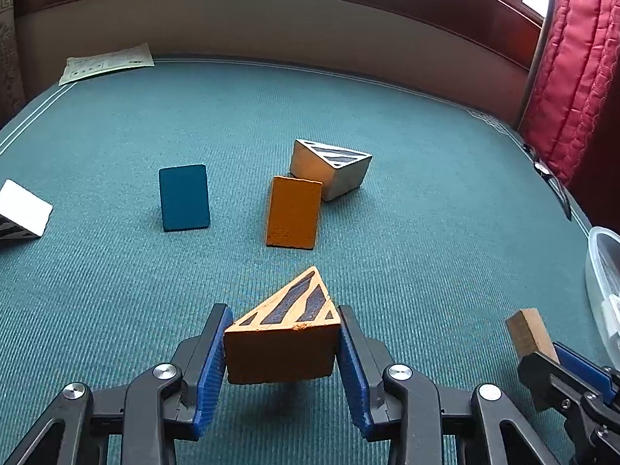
Input: To slide the blue block at [182, 186] away from the centre of the photo, which side of it should I push, right or left?
Output: right
Input: Seen from the camera, does reaching the orange block at [295, 199] from its left put the hand between the blue block at [182, 186] and the orange block at [295, 199]?
Output: yes
